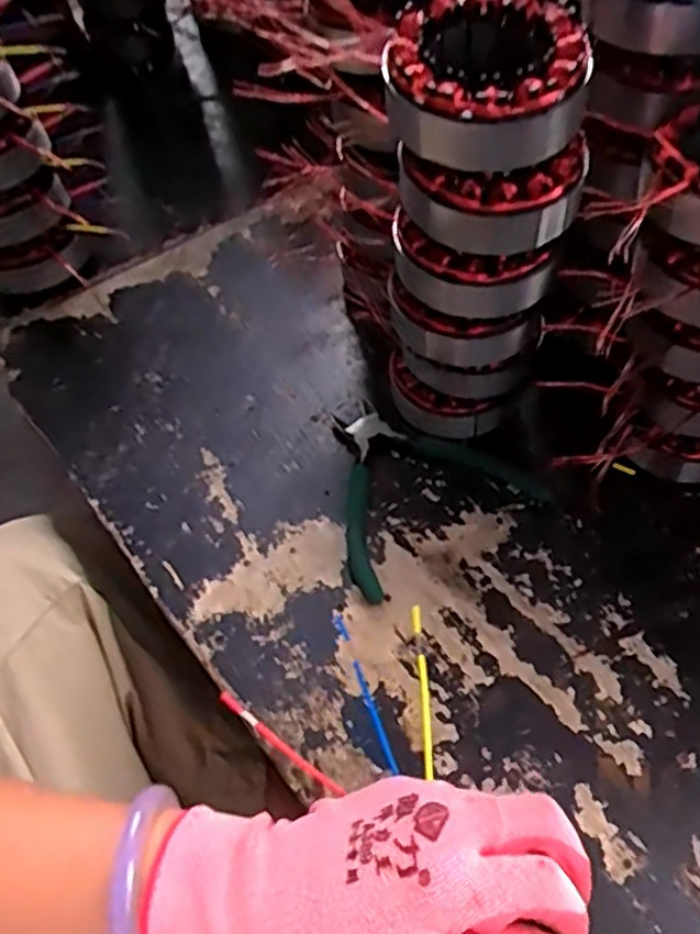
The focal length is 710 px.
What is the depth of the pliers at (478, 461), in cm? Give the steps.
Opposite edges: (346, 497), (551, 497)
True size across the line of sight ≈ 13.4 cm
Size in pixels = 551 - 346 = 205 px
Distance from the camera = focal length · true size / size in pixels = 710 · 13.4 / 205 = 46.4 cm
